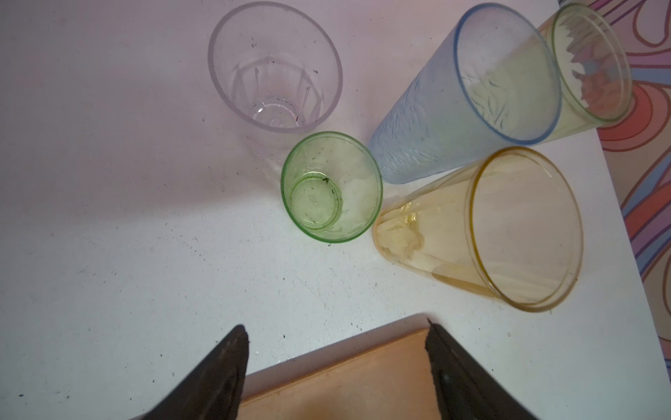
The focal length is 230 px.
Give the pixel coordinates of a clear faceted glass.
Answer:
(274, 69)

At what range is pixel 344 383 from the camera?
0.220m

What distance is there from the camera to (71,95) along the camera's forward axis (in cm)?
19.2

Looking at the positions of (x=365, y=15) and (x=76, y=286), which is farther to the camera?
(x=365, y=15)

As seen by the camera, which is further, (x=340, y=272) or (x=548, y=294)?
(x=340, y=272)

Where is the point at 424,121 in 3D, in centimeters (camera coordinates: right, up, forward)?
(5.9, 5.3, 16.0)

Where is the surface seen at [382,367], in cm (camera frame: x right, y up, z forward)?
(4.5, -14.9, 23.3)

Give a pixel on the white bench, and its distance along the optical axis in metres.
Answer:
[108, 254], 0.185 metres

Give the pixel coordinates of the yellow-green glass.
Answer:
(591, 65)

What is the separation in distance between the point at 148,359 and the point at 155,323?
0.082 ft

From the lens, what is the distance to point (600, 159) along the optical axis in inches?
14.97

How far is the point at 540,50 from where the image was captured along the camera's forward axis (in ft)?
0.493

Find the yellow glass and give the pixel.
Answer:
(482, 233)

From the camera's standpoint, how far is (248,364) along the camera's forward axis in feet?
0.666

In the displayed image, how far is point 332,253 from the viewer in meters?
0.236

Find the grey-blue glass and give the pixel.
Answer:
(465, 95)

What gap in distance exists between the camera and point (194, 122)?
215 mm

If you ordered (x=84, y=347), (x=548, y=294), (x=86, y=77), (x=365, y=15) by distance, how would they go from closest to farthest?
1. (x=548, y=294)
2. (x=84, y=347)
3. (x=86, y=77)
4. (x=365, y=15)

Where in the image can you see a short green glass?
(331, 187)

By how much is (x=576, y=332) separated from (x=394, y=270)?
0.284 m

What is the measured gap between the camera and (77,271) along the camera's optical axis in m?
0.179

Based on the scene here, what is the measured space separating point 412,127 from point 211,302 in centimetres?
21.0

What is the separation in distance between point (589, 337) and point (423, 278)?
0.274 m
